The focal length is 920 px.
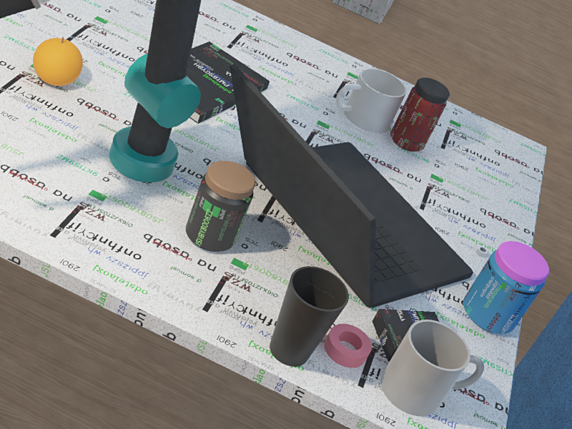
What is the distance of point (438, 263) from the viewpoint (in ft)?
4.534

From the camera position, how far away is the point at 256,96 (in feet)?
4.056

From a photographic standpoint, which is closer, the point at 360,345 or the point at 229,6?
the point at 360,345

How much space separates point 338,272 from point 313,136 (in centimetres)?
33.9

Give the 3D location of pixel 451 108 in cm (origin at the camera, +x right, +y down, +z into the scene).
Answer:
(32.5, -20.8, 180.8)

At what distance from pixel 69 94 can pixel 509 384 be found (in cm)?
78.1

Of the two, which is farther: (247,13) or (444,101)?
(247,13)

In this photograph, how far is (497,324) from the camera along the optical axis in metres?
1.299

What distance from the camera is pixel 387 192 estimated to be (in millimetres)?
1483

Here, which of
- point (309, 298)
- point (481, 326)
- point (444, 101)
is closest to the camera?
point (309, 298)

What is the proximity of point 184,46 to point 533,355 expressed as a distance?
1200 millimetres

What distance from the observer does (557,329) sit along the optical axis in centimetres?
195.0

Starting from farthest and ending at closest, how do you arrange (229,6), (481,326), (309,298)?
(229,6) → (481,326) → (309,298)

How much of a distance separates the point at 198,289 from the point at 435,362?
0.319 m

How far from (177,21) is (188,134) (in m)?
0.304

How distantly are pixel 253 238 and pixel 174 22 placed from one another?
1.059ft

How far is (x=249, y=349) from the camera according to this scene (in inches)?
44.76

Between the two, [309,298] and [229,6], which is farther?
[229,6]

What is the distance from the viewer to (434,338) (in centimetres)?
116.9

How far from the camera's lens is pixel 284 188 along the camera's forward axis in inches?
52.29

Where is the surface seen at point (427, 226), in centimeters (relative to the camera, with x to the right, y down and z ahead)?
(22.3, 1.9, 144.8)

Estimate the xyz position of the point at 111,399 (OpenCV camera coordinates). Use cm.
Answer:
(-36.9, 39.0, 194.1)

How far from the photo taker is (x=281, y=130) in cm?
121.7
